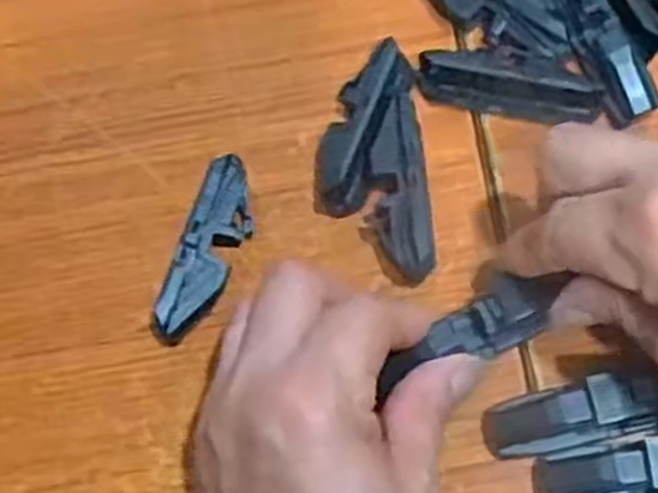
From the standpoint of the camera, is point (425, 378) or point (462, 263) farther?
point (462, 263)

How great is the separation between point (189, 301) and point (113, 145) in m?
0.090

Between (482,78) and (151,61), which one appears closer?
(482,78)

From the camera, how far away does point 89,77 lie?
42.7 cm

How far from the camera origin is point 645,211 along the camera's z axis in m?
0.256

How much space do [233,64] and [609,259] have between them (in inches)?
8.11

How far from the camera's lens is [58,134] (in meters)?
0.420

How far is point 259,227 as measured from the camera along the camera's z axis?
0.383 m

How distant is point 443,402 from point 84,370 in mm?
142

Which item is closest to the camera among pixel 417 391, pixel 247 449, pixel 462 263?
pixel 247 449

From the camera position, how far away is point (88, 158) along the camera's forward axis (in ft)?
1.359

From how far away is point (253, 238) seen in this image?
0.381 m

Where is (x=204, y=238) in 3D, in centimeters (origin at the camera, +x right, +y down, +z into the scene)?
(-4.6, -0.3, 36.8)

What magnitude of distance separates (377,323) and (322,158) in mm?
107

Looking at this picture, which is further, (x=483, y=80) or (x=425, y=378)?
(x=483, y=80)

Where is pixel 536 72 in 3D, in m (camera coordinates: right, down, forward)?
(0.082, -0.069, 0.375)

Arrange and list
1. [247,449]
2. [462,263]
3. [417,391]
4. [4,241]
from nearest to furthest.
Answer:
[247,449], [417,391], [462,263], [4,241]

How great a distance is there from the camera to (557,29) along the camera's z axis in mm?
377

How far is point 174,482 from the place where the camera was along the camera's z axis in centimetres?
35.2

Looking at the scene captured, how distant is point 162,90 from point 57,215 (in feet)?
0.223

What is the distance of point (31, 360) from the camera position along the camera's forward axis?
38.3 cm

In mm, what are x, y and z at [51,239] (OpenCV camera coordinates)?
(-110, -3, 400)
